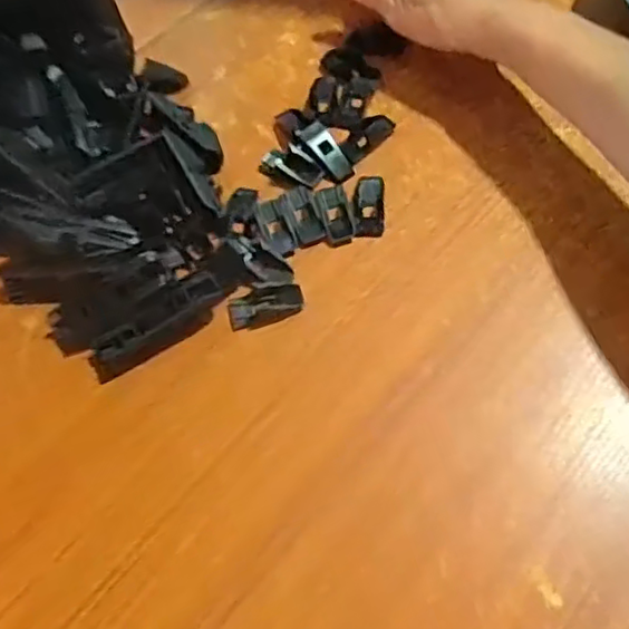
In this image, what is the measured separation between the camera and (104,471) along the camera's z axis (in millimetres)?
390

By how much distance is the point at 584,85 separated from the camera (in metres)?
0.35

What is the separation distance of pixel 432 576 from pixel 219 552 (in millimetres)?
105

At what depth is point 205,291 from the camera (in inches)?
15.94

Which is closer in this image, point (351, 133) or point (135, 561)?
point (135, 561)

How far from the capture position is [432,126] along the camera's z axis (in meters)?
0.46

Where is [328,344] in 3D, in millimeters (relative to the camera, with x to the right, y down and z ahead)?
(9, 16, 401)

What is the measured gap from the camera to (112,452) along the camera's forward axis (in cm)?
39.4

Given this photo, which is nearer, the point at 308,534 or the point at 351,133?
the point at 308,534

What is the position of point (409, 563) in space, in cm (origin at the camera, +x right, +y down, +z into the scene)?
(4.7, 11.9, 34.3)

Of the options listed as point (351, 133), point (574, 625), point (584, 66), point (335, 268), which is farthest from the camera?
point (351, 133)

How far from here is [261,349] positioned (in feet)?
1.32

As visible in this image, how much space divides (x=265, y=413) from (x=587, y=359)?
0.18 meters

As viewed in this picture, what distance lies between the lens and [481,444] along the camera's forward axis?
363mm

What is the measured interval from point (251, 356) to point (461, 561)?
0.15 m

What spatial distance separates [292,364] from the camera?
15.71 inches

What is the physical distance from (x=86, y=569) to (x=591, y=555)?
243 mm

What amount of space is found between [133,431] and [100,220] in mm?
124

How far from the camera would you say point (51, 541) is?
375mm

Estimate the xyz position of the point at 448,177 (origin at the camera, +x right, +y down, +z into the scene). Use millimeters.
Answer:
(86, -87, 437)

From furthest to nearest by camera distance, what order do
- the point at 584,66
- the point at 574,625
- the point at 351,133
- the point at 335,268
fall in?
the point at 351,133
the point at 335,268
the point at 584,66
the point at 574,625

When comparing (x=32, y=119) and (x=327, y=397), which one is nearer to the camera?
(x=327, y=397)

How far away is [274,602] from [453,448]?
0.11 metres
